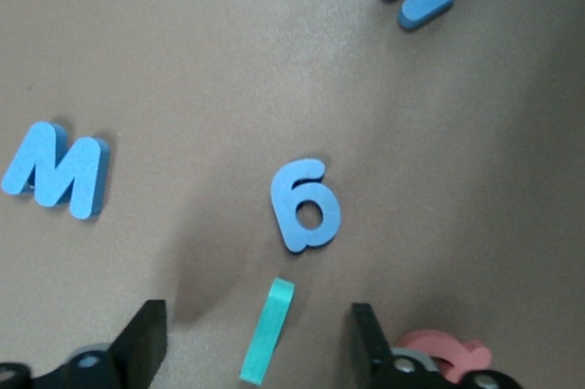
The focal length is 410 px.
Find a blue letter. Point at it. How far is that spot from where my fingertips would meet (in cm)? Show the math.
Where the fingertips would meet: at (258, 330), depth ≈ 16.4 cm
Blue letter: at (43, 170), depth ≈ 15.9 cm
Ahead = object depth − fingertip depth = 15.9 − 16.4 = -0.5 cm
Right of the fingertips ≈ -8.3 cm
Down from the fingertips ≈ -6.4 cm
Straight-line distance = √(ahead² + right² + down²) = √((-0.5)² + (-8.3)² + (-6.4)²) = 10.5 cm
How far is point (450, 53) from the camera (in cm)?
15.8
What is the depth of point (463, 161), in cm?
15.7
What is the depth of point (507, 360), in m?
0.15
